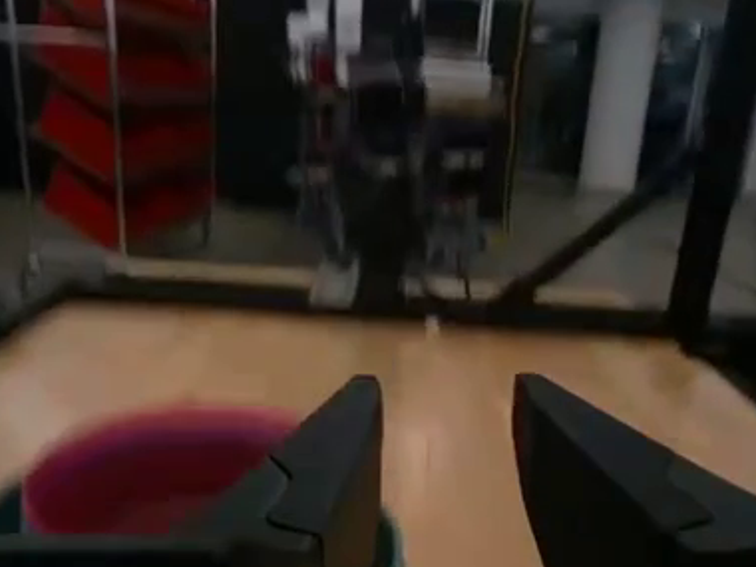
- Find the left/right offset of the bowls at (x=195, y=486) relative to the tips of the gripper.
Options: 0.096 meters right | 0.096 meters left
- 0.096 meters left
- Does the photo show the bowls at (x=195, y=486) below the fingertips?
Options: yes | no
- yes
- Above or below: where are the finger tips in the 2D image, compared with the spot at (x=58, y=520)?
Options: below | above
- above
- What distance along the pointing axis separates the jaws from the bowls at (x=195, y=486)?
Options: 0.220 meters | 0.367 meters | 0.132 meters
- 0.132 meters
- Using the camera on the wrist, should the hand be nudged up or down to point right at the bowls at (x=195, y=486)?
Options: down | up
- down
